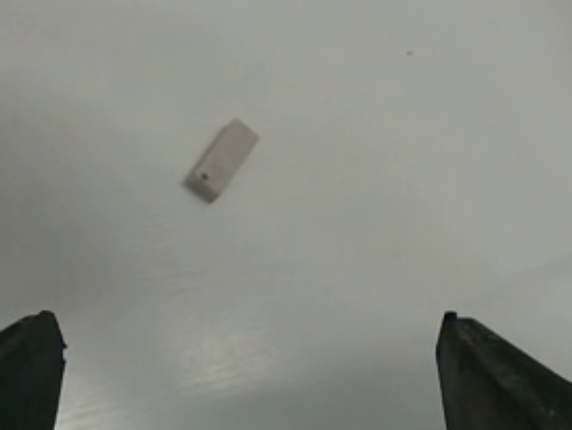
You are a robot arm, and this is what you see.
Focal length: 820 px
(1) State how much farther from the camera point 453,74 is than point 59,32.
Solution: Roughly 15.8cm farther from the camera.
